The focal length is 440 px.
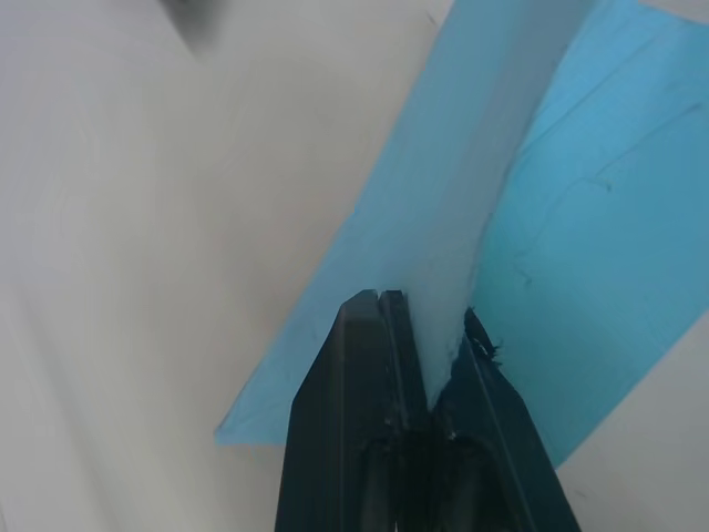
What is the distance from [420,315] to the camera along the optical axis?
7.5 cm

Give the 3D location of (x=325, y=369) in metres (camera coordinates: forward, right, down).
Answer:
(0.067, -0.005, 0.016)

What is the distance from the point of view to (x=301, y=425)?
6.3 centimetres

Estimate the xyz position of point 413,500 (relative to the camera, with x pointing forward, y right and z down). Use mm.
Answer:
(61, 8, 33)

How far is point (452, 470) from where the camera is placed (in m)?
0.058

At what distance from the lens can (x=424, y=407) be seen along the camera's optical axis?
6.1 centimetres

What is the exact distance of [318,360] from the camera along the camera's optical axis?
0.232ft

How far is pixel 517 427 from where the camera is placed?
0.059 m

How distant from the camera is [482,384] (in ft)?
0.207

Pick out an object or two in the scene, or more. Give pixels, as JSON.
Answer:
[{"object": "sheet", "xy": [576, 277]}]

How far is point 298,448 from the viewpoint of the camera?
61 millimetres
